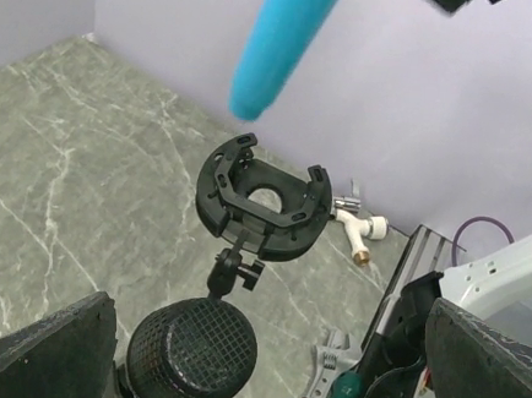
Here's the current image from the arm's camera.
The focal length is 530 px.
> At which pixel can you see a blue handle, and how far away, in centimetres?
(x=288, y=20), 26.7 cm
